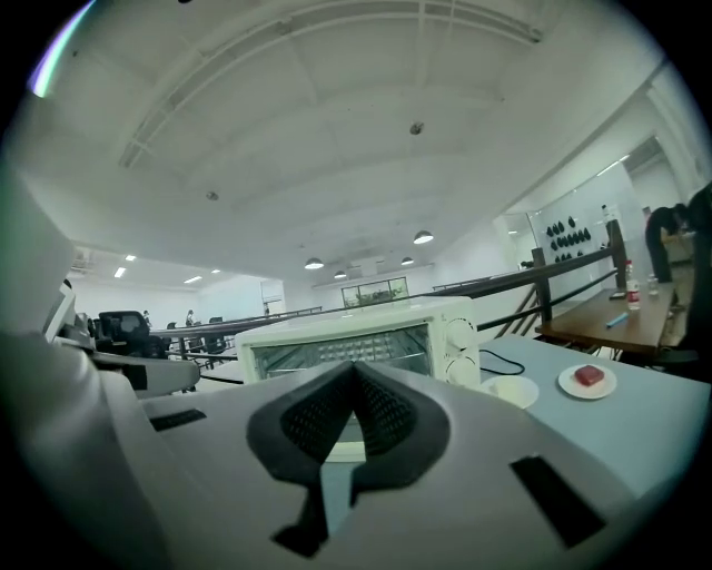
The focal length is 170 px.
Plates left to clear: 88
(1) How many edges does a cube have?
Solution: Twelve edges
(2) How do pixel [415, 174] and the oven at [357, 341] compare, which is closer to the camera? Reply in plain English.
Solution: The oven at [357, 341] is closer.
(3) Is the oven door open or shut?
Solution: The oven door is shut.
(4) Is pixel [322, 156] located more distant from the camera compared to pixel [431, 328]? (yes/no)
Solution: Yes
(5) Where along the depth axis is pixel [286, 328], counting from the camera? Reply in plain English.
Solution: 26 centimeters or so.
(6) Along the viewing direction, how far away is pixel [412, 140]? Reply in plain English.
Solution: I'd estimate 223 centimeters.
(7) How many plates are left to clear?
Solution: There are 88 plates left to clear.
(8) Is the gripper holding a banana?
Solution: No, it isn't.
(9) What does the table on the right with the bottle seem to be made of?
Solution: It seems to be made of wood.
